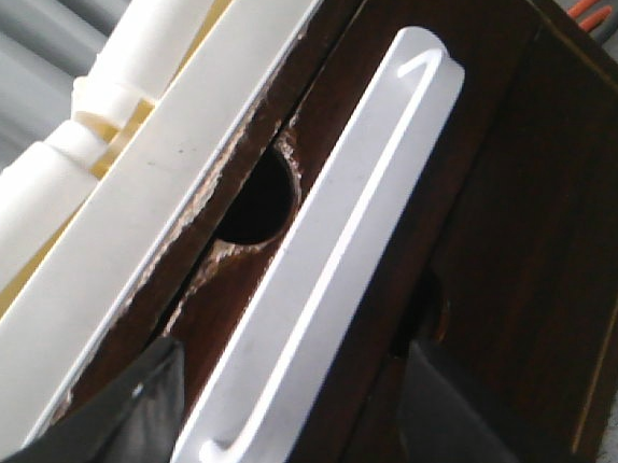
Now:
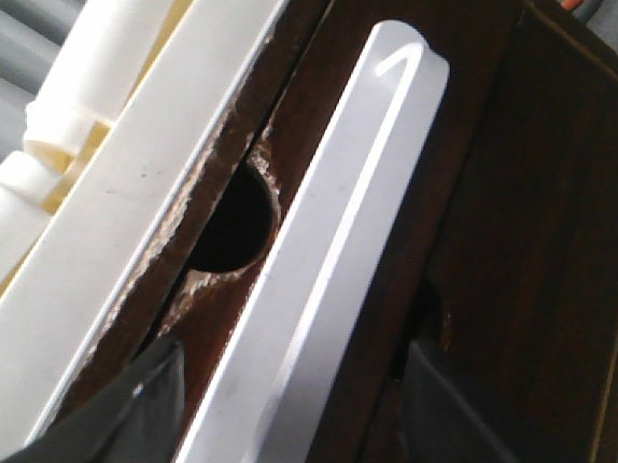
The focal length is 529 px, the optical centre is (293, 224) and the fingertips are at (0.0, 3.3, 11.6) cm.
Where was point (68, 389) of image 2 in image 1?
[104, 336]
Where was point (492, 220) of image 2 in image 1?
[495, 218]
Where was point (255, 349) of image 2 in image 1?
[270, 315]
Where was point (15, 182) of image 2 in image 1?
[67, 147]
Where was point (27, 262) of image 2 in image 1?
[75, 219]
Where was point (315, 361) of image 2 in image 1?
[323, 330]
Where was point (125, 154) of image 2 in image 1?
[165, 131]
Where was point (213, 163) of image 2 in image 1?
[244, 145]
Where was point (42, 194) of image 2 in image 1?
[90, 160]
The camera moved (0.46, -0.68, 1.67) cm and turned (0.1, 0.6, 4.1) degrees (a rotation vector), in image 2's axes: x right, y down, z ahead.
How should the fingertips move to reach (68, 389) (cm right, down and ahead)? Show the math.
In image 1: (104, 336)
Lens distortion: small
Without the rotation = (104, 336) rotated by (-0.1, -0.6, -4.1) degrees = (106, 351)
Shift in x = 106 - 68 = 38 px
Pixels from centre = 106 - 293 = -187 px
Depth = (focal length * move right - pixels from centre * move ahead) / shift = (529 * 0.46 - (-187) * 1.67) / 38 = (243.34 - (-312.29)) / 38 = 555.63 / 38 = 14.6 cm
Right of the camera = (x - centre x) * depth / focal length = (68 - 293) * 14.6 / 529 = -6.2 cm
Down from the camera = (y - centre y) * depth / focal length = (389 - 224) * 14.6 / 529 = 4.6 cm
Offset = (right, down, depth) - fingertips = (-6.2, 4.6, 14.6) - (0.0, 3.3, 11.6) = (-6.2, 1.3, 3.0) cm
Would closing now pinch that exact spot? no
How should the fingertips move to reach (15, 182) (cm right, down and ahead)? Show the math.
In image 1: (67, 147)
Lens distortion: small
Without the rotation = (67, 147) rotated by (-0.1, -0.6, -4.1) degrees = (56, 164)
Shift in x = 56 - 15 = 41 px
Pixels from centre = 56 - 293 = -237 px
Depth = (focal length * move right - pixels from centre * move ahead) / shift = (529 * 0.46 - (-237) * 1.67) / 41 = (243.34 - (-395.79)) / 41 = 639.13 / 41 = 15.6 cm
Right of the camera = (x - centre x) * depth / focal length = (15 - 293) * 15.6 / 529 = -8.2 cm
Down from the camera = (y - centre y) * depth / focal length = (182 - 224) * 15.6 / 529 = -1.2 cm
Offset = (right, down, depth) - fingertips = (-8.2, -1.2, 15.6) - (0.0, 3.3, 11.6) = (-8.2, -4.5, 4.0) cm
Would closing now pinch that exact spot? no
